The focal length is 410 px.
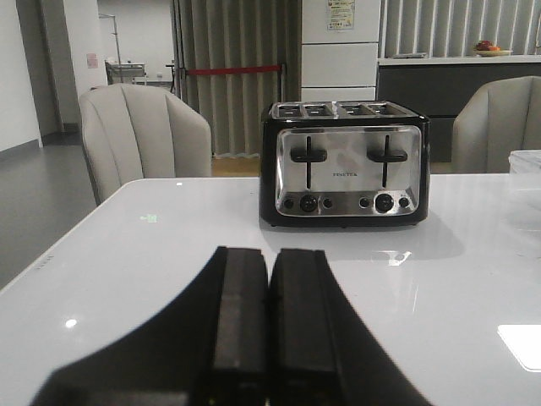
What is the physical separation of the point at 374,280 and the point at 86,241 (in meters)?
0.43

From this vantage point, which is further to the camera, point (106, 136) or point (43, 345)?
point (106, 136)

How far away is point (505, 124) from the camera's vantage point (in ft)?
5.30

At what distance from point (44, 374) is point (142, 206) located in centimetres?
41.8

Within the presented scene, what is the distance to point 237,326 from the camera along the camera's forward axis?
82 millimetres

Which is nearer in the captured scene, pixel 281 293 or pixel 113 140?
pixel 281 293

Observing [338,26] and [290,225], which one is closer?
[290,225]

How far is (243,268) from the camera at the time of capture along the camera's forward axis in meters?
0.10

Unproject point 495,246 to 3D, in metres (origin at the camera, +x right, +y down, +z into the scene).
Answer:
(0.314, 0.087, 0.584)

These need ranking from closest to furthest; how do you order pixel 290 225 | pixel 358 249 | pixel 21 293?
pixel 21 293
pixel 358 249
pixel 290 225

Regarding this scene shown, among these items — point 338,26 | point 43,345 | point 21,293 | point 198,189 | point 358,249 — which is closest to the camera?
point 43,345

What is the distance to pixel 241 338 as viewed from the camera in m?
0.08

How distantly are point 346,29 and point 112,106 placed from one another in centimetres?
223.1

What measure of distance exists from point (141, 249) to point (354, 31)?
2.96 metres

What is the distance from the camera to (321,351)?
0.08 meters

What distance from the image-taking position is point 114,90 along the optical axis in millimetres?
1475

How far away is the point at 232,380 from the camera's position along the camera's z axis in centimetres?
7.0

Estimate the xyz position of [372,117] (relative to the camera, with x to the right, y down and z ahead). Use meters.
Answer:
(0.147, -0.096, 0.606)

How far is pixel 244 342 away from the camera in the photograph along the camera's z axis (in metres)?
0.08

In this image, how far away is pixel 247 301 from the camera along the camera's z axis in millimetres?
91

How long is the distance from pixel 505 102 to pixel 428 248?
1295mm

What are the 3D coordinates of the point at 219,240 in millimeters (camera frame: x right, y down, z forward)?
(-78, 85, 625)

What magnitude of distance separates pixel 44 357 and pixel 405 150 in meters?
0.51
